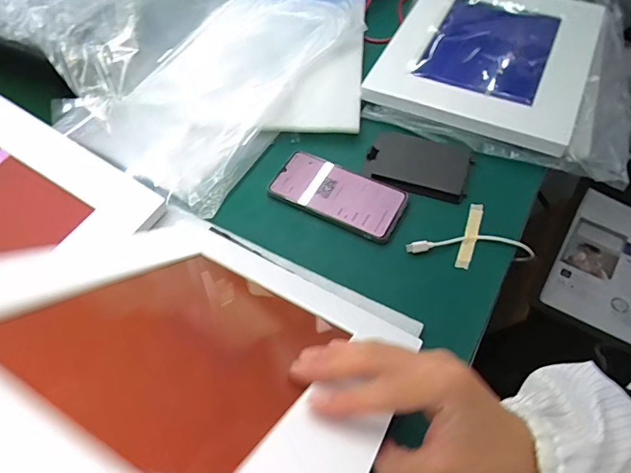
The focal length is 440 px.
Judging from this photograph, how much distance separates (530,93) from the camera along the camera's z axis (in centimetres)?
56.0

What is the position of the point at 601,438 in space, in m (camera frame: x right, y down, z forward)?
(0.157, 0.111, 0.242)

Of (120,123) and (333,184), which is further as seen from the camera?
(120,123)

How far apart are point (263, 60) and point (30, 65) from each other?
405mm

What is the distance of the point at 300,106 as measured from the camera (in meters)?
0.55

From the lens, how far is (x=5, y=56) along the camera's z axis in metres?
0.68

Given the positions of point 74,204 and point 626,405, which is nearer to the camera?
point 626,405

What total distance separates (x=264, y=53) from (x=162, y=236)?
0.29 meters

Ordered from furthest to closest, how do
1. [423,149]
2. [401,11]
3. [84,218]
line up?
[401,11] > [423,149] > [84,218]

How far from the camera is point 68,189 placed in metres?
0.47

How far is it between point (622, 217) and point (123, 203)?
1024 mm

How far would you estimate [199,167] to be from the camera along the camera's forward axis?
1.677ft

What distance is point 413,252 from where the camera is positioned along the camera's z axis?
458mm

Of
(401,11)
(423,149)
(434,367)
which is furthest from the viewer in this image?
(401,11)

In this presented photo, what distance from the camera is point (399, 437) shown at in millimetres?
263

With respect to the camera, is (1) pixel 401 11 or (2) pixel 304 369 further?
(1) pixel 401 11

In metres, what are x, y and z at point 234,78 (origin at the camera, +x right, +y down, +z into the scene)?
(-0.107, -0.209, 0.579)

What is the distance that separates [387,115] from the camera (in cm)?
56.9

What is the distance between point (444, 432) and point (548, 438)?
65 mm

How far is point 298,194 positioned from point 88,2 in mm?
390

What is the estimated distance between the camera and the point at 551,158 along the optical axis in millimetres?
519

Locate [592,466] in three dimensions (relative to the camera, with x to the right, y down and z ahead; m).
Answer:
(0.150, 0.125, 0.239)

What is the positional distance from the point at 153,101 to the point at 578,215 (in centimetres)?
88.4
